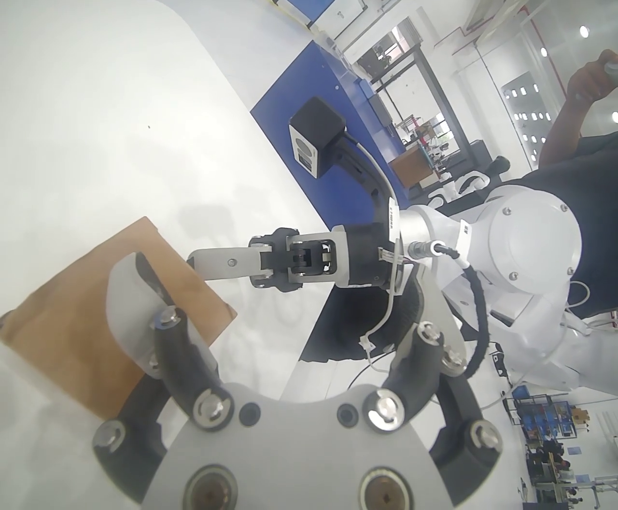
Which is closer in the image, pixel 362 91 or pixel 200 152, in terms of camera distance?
pixel 200 152

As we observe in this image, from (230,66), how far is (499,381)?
22.402ft

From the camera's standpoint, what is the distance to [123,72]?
0.27 meters

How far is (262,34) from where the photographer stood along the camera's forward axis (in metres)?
2.50

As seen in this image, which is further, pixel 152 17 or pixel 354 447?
pixel 152 17

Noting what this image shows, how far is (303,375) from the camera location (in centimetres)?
122.4

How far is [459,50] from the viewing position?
5013mm

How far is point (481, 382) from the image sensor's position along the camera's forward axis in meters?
3.83

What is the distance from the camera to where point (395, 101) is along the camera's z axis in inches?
193.92

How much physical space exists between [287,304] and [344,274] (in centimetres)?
16.8

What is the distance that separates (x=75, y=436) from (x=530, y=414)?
6713 millimetres

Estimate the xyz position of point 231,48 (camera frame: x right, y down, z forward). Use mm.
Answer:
(-593, -1765, 1884)

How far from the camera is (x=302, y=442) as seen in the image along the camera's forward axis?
5.2 cm

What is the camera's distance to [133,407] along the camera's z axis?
66 millimetres

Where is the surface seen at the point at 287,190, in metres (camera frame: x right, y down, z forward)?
(-0.025, -0.121, 0.436)

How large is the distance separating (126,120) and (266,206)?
0.665ft

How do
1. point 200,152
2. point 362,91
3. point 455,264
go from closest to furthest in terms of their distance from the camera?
point 455,264
point 200,152
point 362,91
